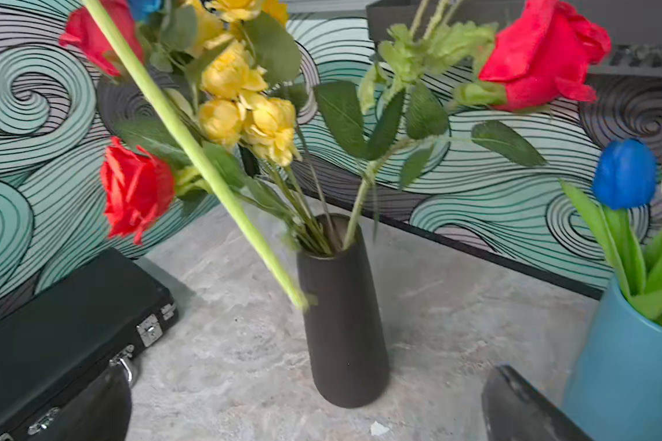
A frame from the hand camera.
- how far is the blue vase off the gripper centerline, left or right (millimeters)? Use signs: + is right.
= +247
- What's the along-axis gap between the gripper tips and the blue vase (millimeters)?
= 123
